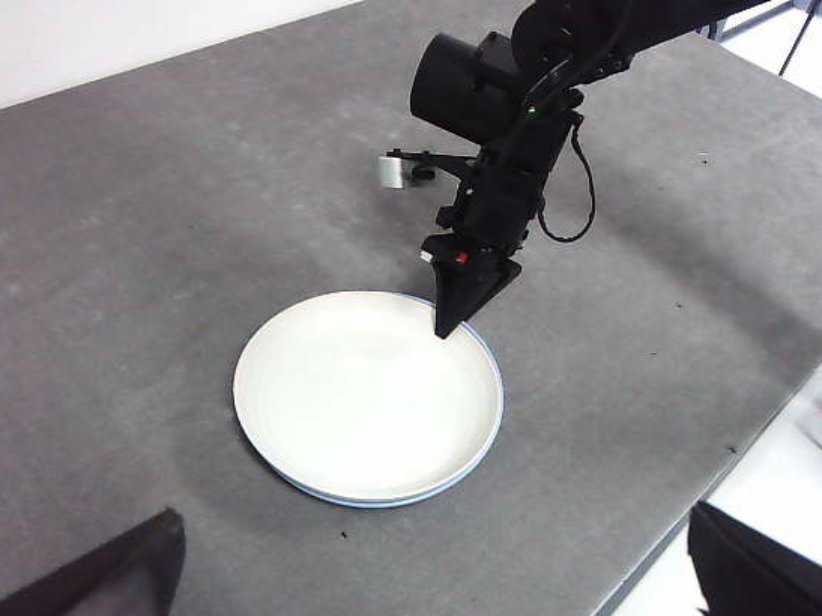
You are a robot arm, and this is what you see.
does the white plate at [361, 391] fall within 100 cm of gripper tips
=> Yes.
